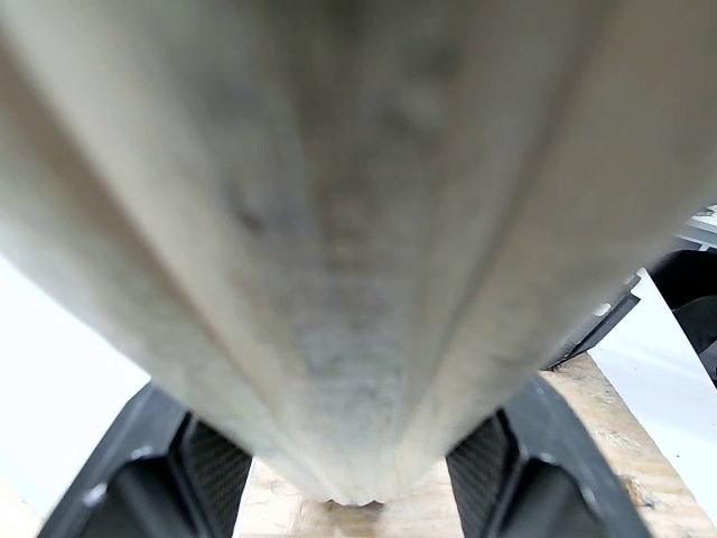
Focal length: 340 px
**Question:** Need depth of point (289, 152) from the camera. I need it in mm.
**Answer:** 34 mm

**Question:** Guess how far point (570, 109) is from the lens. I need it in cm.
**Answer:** 3.2 cm

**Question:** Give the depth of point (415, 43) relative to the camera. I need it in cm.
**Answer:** 2.9 cm

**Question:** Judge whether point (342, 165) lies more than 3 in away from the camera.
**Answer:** no

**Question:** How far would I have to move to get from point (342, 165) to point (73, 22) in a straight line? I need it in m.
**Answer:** 0.026 m

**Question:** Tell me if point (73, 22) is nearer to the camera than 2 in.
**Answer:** yes

